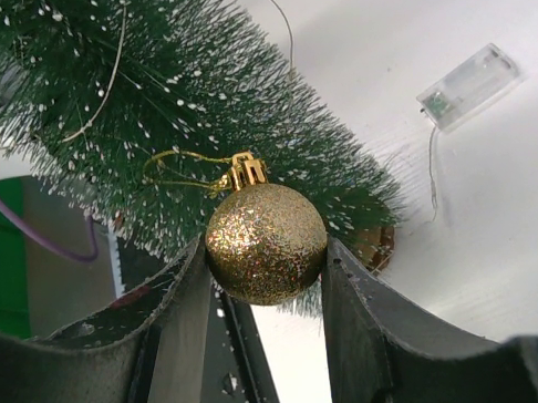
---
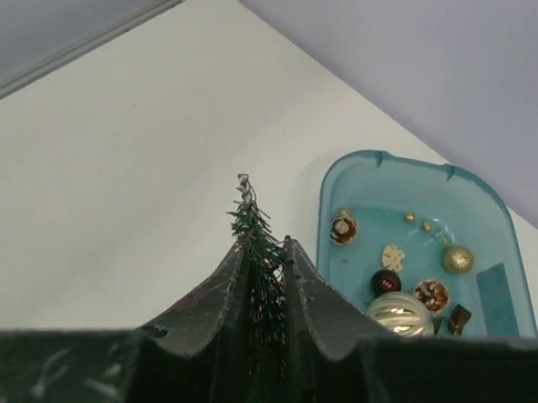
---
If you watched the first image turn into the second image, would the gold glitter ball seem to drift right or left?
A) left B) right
B
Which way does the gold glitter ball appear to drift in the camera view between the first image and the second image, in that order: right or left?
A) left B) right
B
